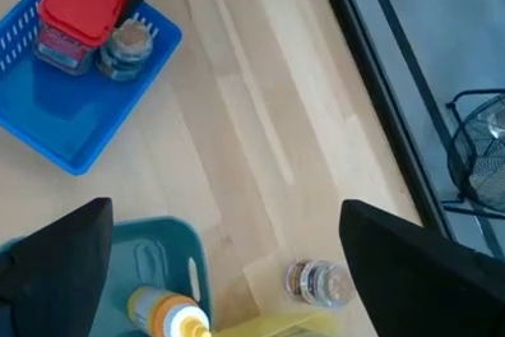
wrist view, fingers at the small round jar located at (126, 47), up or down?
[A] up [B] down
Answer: [A] up
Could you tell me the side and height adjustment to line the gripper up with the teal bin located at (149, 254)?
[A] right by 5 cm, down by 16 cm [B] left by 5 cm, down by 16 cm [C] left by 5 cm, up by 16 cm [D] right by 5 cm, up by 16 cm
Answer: [B] left by 5 cm, down by 16 cm
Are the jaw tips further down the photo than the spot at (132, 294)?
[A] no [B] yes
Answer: [A] no
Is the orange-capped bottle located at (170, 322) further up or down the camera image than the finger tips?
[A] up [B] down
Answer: [B] down
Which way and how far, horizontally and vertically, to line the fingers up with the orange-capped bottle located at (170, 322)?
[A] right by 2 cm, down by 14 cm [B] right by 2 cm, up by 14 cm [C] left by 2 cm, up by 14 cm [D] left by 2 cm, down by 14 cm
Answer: [D] left by 2 cm, down by 14 cm
